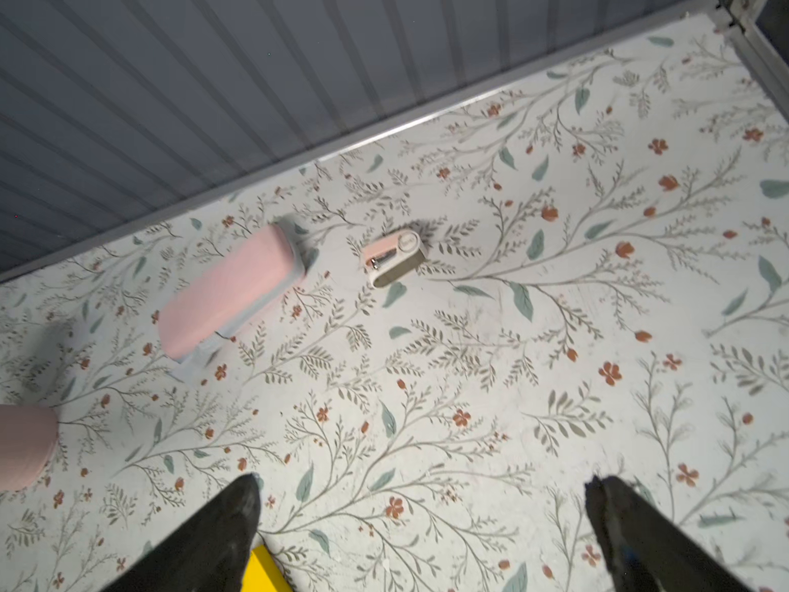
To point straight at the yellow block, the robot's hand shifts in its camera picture down.
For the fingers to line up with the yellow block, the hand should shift 13.3 cm to the left.
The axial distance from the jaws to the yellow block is 8.8 cm.
